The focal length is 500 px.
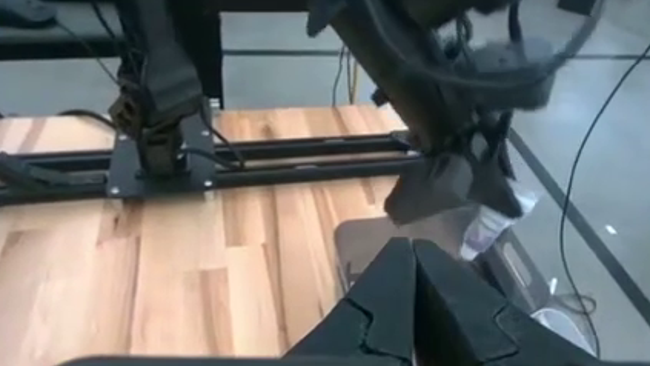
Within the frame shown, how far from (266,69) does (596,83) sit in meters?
1.982

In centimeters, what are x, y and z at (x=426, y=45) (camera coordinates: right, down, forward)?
(6.7, -9.0, 31.9)

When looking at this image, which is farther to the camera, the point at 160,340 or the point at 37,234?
the point at 37,234

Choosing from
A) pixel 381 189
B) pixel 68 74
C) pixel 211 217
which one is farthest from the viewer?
pixel 68 74

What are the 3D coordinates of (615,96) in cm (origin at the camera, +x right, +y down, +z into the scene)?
(173.0, -51.6, 279.4)

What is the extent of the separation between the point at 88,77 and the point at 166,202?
1993mm

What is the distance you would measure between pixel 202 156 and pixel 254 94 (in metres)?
1.852

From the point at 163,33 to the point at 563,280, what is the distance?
160.3cm

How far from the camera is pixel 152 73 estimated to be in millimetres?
548

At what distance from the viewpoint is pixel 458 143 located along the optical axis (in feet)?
1.102

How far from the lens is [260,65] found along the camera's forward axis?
2.680 metres

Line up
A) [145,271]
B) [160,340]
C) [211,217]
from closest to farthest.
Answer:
[160,340] → [145,271] → [211,217]

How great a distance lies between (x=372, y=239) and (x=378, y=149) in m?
0.230

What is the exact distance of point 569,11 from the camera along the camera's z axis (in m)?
3.753

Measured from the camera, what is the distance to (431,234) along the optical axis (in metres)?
0.581

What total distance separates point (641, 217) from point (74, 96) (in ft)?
8.092

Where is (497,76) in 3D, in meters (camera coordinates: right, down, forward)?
(0.110, -0.068, 0.306)

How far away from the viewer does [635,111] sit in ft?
8.729

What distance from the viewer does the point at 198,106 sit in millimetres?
598

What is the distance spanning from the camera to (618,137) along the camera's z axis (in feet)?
7.980

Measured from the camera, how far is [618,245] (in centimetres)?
183.3

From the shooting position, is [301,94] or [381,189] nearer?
[381,189]

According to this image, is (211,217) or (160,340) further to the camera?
(211,217)
